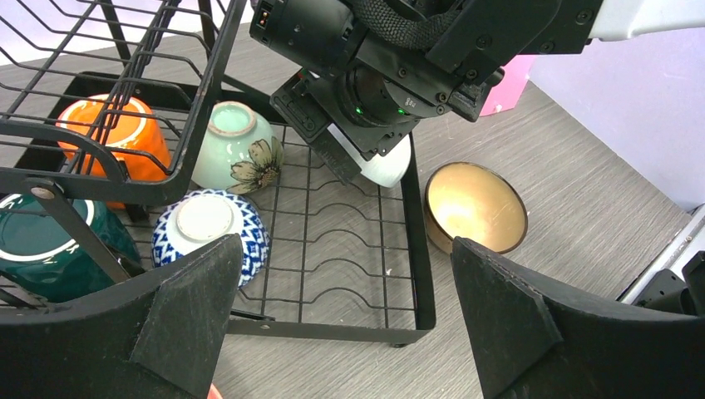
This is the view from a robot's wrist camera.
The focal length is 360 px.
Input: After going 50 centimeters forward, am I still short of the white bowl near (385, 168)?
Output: no
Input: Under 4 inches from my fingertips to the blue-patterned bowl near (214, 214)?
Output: no
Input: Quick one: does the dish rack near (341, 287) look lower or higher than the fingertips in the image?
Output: lower
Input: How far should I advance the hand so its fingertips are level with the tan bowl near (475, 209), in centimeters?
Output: 21.3 centimeters
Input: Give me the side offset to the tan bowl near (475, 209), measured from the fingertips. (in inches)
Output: right by 6.6 inches
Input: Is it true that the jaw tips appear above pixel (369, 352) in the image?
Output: yes
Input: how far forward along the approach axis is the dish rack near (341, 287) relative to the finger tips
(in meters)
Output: 0.101 meters
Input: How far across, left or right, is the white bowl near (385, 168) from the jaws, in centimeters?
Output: right by 4.0 centimeters
